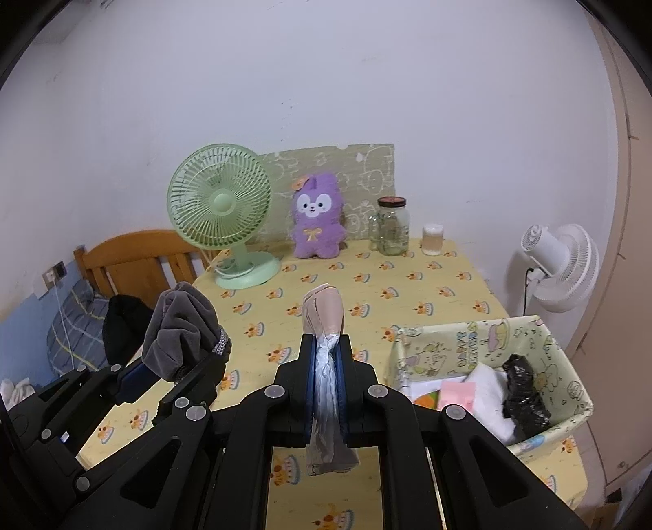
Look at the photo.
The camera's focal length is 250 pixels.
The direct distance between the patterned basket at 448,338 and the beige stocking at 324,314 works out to 0.189 m.
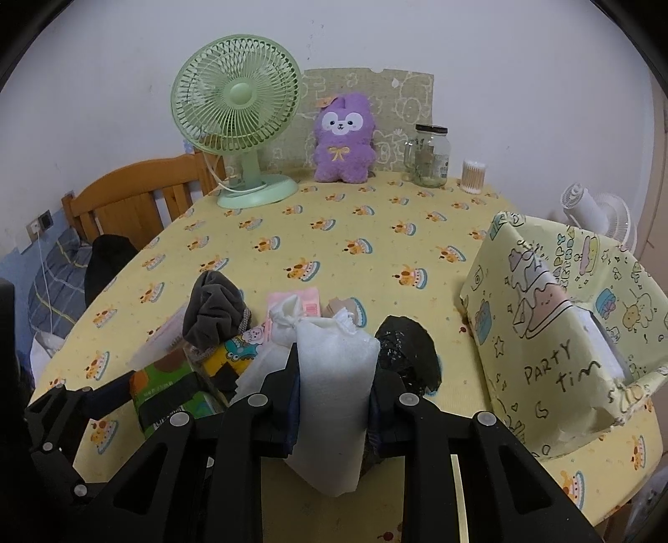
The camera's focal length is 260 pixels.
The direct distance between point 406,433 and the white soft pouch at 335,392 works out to 0.030 m.
